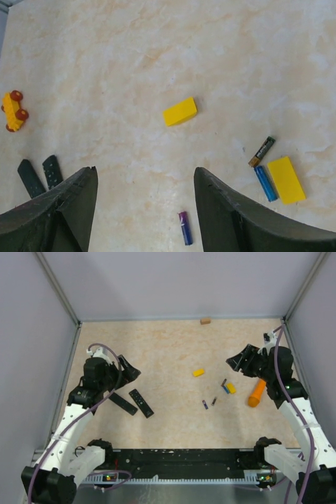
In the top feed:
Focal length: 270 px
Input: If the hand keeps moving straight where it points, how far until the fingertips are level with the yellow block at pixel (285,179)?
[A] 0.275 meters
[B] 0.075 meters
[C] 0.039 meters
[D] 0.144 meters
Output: B
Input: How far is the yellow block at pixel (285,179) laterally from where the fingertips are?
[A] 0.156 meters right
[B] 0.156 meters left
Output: A
